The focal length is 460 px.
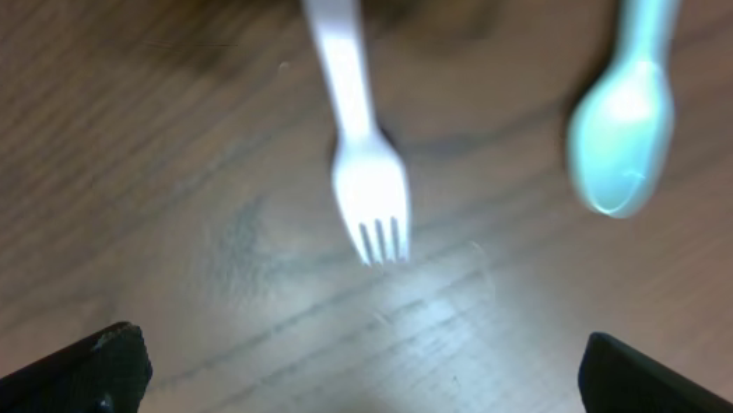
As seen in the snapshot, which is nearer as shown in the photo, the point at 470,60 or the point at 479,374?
the point at 470,60

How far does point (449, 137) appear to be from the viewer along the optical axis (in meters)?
0.173

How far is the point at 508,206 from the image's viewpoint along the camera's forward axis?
0.184 meters

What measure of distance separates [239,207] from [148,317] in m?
0.065

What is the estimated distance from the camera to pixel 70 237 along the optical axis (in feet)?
0.578

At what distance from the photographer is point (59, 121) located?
6.33 inches

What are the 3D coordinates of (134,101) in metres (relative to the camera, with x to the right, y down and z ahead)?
(-0.083, -0.038, 0.160)

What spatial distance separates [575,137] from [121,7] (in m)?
0.168

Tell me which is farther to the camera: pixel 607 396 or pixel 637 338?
pixel 637 338

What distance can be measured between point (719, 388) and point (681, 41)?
0.171 m

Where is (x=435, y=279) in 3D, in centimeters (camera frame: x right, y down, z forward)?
(2.9, 3.1, 19.3)

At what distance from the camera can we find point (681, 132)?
17.8 cm

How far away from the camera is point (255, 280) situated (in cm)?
18.8

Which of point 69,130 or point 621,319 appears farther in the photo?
point 621,319

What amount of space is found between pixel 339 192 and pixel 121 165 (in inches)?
3.26

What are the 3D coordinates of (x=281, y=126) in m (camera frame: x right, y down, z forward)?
(-0.031, -0.029, 0.167)

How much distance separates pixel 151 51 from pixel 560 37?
14.5 cm

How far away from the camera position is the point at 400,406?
216 millimetres

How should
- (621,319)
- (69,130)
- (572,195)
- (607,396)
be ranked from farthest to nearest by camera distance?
(621,319) → (572,195) → (69,130) → (607,396)

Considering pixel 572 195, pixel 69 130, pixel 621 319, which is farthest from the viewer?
pixel 621 319

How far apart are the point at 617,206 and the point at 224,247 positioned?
15.5 cm

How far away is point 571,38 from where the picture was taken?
0.535 ft

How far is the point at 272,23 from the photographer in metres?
0.155
